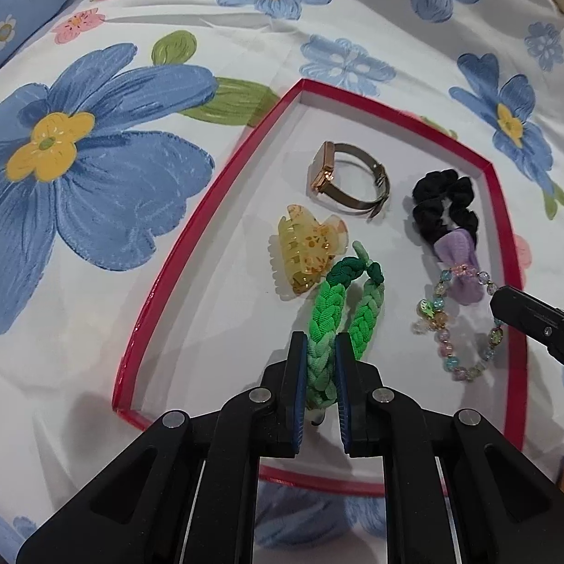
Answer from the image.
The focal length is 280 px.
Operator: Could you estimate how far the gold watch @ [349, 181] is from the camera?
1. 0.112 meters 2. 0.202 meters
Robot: 2.
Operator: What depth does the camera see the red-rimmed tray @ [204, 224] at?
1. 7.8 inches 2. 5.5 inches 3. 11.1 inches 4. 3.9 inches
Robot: 2.
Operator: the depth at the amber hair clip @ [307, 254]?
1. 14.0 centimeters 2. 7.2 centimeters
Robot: 1.
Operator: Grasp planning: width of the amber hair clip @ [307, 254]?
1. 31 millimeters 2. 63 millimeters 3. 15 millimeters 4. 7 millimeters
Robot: 1.
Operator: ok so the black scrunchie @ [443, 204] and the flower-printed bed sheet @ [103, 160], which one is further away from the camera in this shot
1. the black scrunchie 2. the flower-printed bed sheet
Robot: 1.
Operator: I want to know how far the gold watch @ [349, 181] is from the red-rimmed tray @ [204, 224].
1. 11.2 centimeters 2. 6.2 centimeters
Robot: 1.
